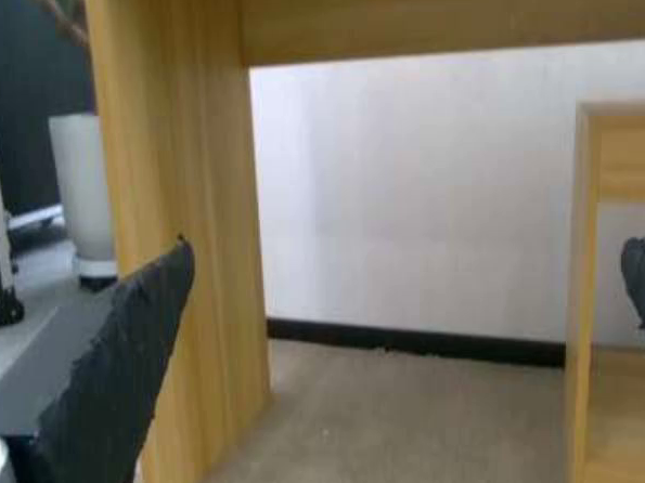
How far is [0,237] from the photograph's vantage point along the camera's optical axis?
5.661ft

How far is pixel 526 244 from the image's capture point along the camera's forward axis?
1188 mm

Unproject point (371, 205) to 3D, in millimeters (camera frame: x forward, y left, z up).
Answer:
(1329, -128, 69)

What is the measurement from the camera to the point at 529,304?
1.201 metres

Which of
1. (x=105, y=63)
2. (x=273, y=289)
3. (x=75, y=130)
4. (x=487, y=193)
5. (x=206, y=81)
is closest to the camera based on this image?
(x=105, y=63)

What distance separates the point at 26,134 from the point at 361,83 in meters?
1.782

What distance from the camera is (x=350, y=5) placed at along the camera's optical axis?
3.233 feet

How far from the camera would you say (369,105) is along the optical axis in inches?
51.01

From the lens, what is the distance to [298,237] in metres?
1.421

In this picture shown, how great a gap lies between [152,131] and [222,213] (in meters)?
0.218

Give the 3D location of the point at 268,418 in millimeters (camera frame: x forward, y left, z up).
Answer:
(1127, 114, -287)

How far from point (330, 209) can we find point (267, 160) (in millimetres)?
202

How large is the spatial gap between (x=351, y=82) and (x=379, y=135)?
0.122 metres

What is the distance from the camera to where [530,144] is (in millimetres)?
1158

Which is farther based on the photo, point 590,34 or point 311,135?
point 311,135

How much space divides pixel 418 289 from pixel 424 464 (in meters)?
0.430

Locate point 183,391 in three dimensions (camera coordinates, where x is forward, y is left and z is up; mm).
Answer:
(928, 239, -197)

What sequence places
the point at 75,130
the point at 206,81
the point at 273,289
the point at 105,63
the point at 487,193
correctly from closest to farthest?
the point at 105,63 → the point at 206,81 → the point at 487,193 → the point at 273,289 → the point at 75,130

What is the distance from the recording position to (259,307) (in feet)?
3.845

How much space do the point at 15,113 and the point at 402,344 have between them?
193.1 cm

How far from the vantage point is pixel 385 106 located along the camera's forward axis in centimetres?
128.1

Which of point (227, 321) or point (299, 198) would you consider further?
point (299, 198)

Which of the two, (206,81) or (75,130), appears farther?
(75,130)
